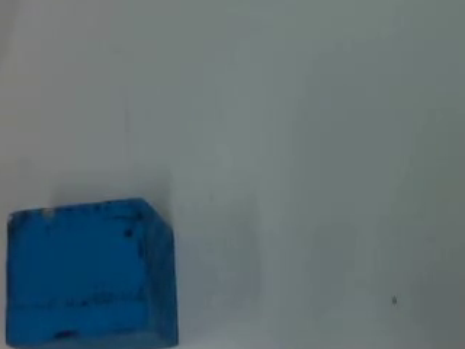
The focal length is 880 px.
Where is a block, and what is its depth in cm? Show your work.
Location: (92, 274)
Edges: (6, 284), (174, 274)
Apparent size = √((174 − 6)² + (284 − 274)²) = 168 px
Real size ≈ 6.4 cm
Distance from the camera = focal length × real size ÷ apparent size = 880 × 6.4 ÷ 168 = 33.5 cm
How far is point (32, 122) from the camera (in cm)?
39.1
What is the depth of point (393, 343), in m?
0.36
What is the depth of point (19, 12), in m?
0.41
